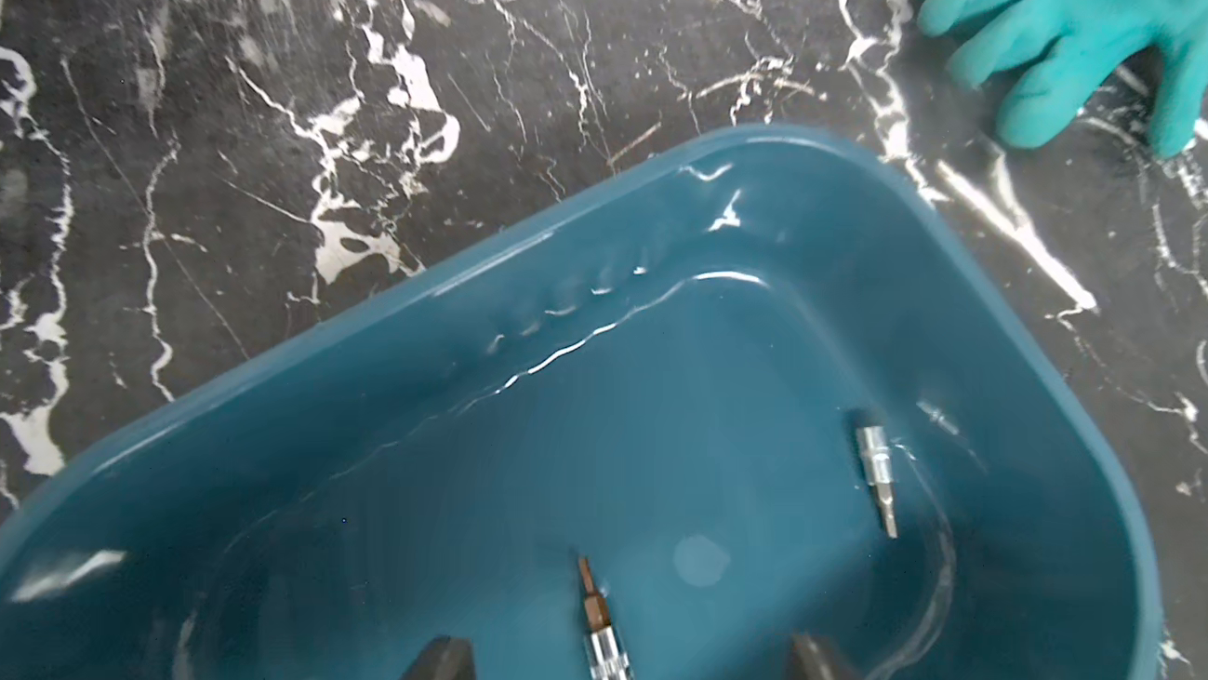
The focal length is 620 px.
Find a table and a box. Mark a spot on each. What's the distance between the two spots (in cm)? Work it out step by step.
Table: pixel (148, 63), depth ≈ 23.0 cm
Box: pixel (779, 224), depth ≈ 20.3 cm
Gap in the image plane ≈ 23.4 cm
Depth gap = 23.0 - 20.3 = 2.7 cm
Distance = √(gap in the image plane² + depth gap²) = √(23.4² + 2.7²) = 23.6 cm
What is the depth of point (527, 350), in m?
0.201
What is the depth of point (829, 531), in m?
0.205
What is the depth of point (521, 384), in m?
0.204
